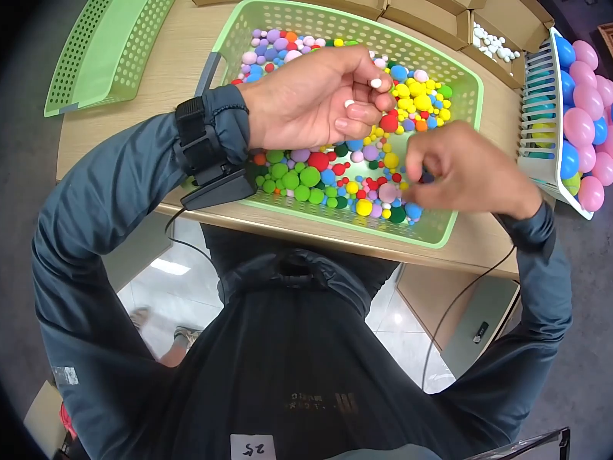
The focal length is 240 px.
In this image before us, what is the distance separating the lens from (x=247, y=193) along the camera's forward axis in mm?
208

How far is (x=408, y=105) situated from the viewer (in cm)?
28.0

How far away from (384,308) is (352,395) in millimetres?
1154

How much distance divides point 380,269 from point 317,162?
37.3cm

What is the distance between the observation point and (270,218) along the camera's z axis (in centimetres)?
34.1

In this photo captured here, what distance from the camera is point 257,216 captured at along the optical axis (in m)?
0.34

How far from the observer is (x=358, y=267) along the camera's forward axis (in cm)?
52.5

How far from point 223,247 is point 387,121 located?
0.48 metres

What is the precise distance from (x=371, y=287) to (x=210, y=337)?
0.40 metres

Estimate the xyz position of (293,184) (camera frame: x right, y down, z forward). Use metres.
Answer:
(-0.016, -0.056, 0.288)

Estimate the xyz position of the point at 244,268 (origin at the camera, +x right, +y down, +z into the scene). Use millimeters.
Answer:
(-134, 82, 492)

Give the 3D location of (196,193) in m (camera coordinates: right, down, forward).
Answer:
(-0.101, -0.033, 0.196)

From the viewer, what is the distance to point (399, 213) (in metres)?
0.32

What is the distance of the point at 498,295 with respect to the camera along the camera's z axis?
1.567 ft

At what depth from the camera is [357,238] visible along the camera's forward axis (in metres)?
0.35

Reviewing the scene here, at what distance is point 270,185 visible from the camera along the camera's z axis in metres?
0.30

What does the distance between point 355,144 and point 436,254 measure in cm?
22.8
